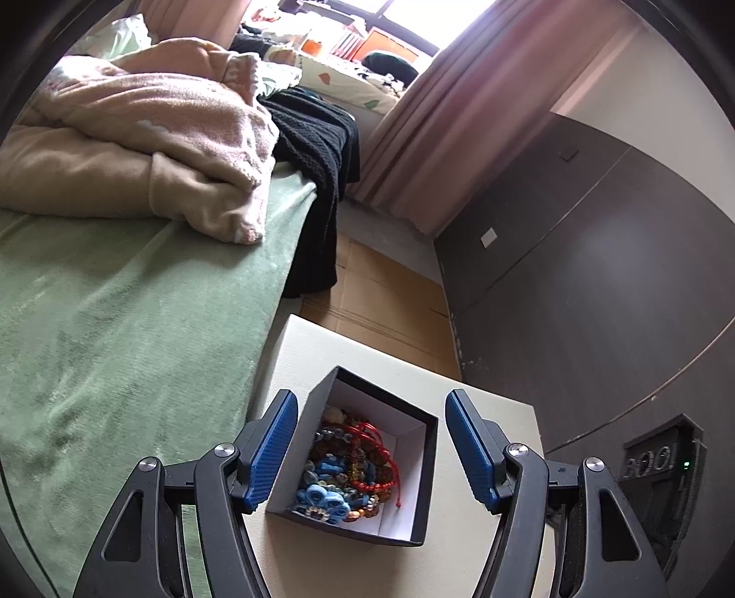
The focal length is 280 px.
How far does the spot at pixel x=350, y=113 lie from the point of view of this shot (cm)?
114.7 centimetres
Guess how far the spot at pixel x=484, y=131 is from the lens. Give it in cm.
109.1 centimetres
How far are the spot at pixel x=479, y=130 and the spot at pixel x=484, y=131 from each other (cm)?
2.9 centimetres
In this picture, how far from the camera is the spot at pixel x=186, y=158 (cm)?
22.2 centimetres
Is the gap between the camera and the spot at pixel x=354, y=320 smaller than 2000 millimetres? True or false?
true
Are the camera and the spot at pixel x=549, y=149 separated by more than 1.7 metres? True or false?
false
